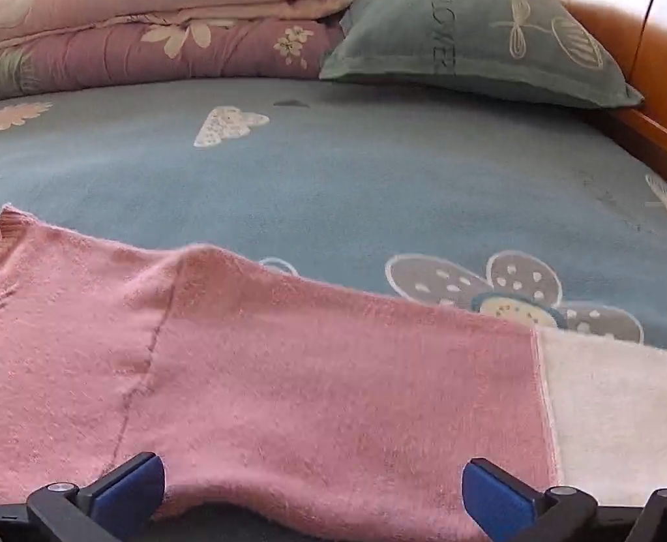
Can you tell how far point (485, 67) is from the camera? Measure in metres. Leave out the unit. 0.578
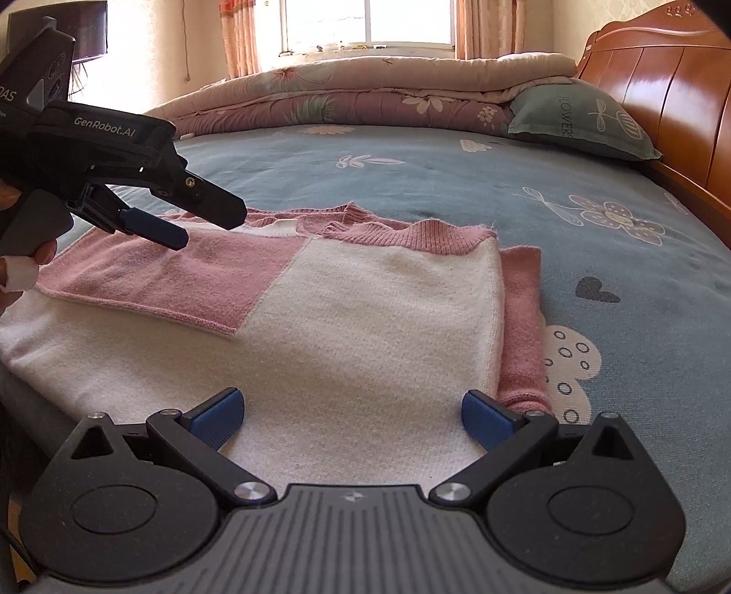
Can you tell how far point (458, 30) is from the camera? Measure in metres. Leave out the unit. 1.645
